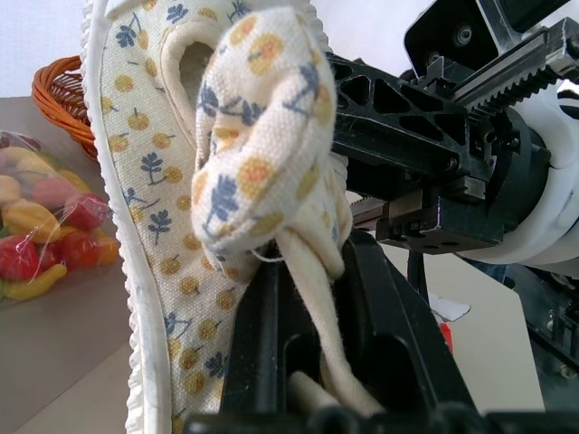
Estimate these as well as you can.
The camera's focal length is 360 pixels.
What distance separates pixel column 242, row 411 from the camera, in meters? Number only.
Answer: 0.056
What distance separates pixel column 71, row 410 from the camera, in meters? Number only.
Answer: 0.216
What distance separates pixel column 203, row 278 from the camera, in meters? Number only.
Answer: 0.085
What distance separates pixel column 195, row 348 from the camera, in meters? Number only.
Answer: 0.079
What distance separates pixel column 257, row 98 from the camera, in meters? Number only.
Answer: 0.059
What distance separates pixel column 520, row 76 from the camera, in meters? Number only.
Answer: 0.090
